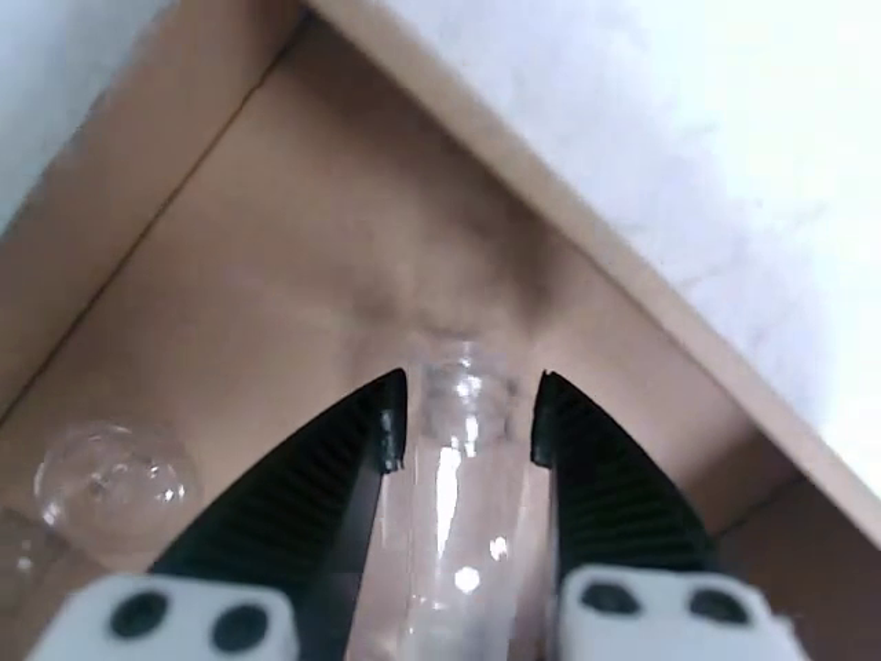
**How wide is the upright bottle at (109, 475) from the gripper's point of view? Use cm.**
4.2cm

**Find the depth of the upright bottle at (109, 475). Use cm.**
15.6cm

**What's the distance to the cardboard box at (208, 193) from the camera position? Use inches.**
5.3in

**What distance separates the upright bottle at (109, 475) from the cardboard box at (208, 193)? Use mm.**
77mm

